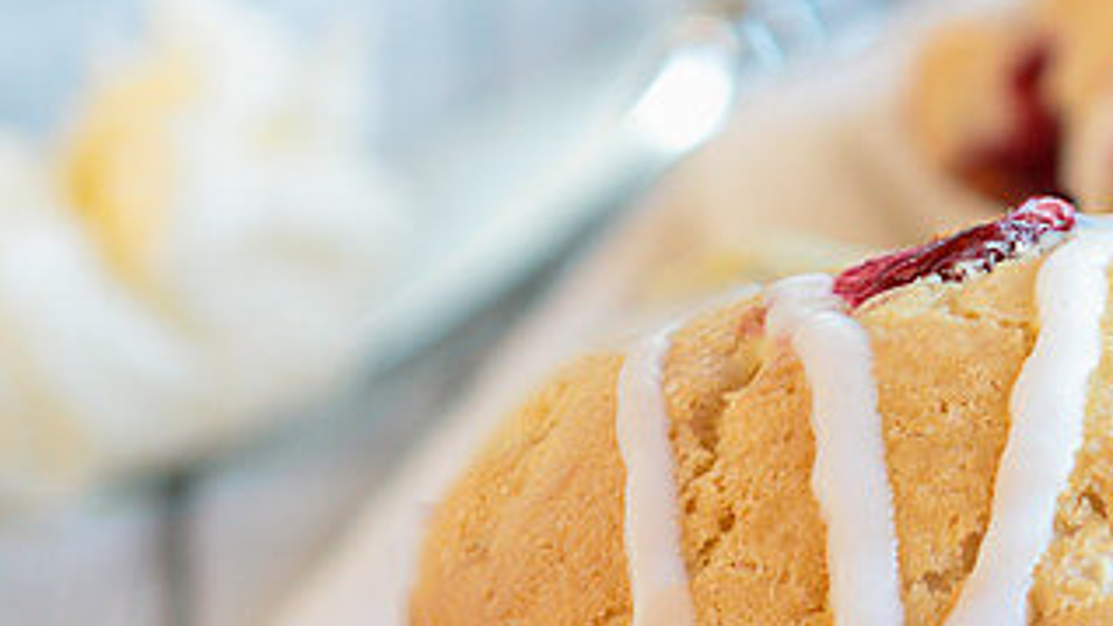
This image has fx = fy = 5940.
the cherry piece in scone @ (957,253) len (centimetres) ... 1.3
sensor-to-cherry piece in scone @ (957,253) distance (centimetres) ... 30.6
